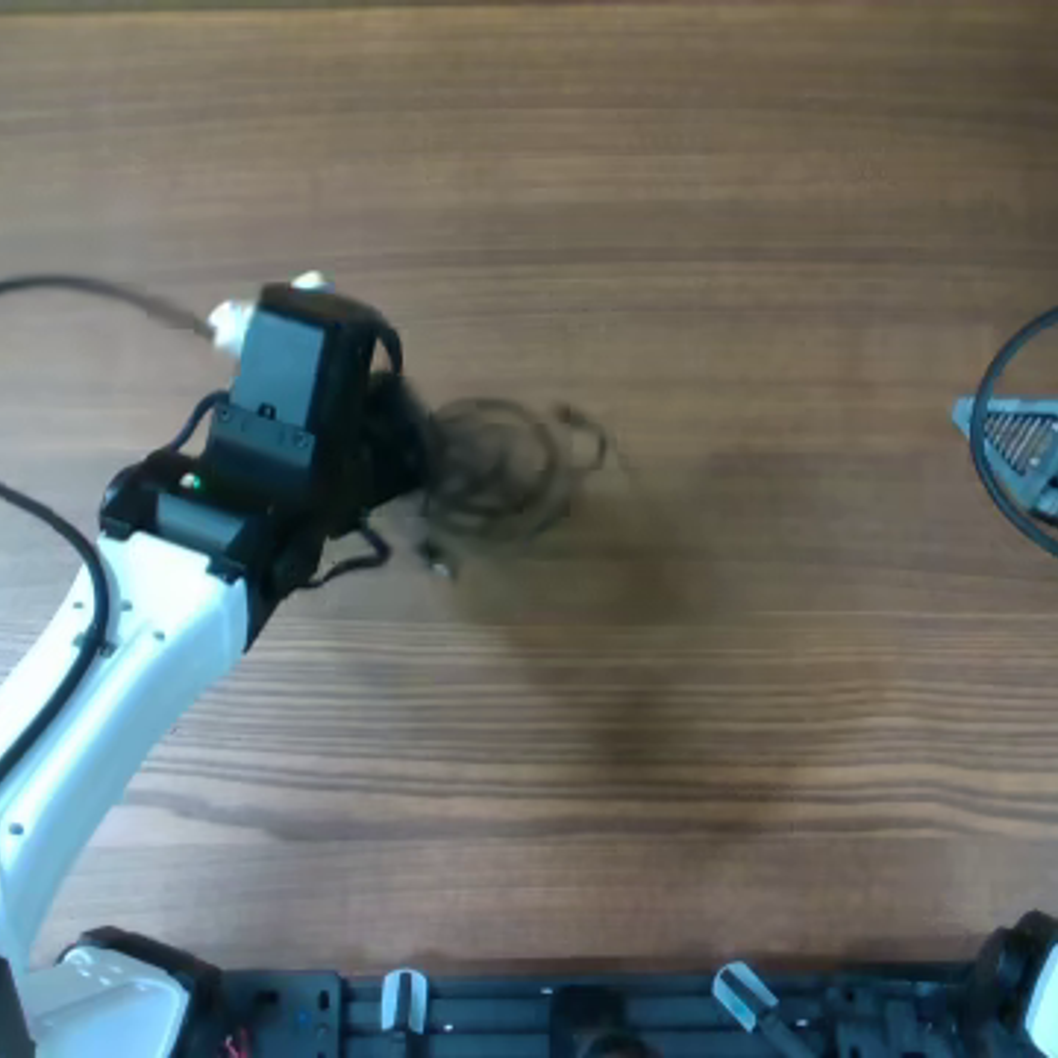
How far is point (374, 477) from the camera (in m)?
0.698
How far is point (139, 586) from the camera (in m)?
0.523
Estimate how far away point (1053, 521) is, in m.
0.682
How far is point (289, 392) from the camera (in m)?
0.593
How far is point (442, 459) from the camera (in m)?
0.718
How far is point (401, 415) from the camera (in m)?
0.714
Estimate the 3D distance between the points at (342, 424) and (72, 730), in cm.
20.8
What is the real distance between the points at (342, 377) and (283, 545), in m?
0.092
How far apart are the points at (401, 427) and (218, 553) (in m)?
0.195
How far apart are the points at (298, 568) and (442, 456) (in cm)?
15.4
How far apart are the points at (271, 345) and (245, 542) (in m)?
0.095
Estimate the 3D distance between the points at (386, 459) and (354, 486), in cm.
4.4
